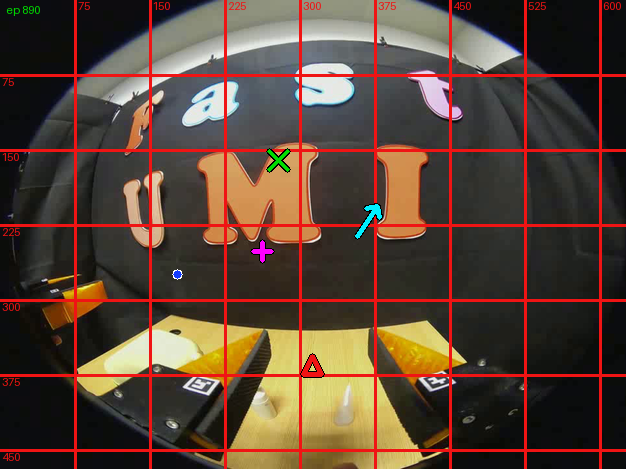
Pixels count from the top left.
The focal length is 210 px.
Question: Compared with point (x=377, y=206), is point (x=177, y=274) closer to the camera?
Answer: no

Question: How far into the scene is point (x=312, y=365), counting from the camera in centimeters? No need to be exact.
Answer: about 48cm

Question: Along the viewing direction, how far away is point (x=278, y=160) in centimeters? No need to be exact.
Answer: about 53cm

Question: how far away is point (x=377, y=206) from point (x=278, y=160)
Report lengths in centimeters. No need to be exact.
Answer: about 30cm

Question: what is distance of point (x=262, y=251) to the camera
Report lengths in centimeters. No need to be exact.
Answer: about 60cm

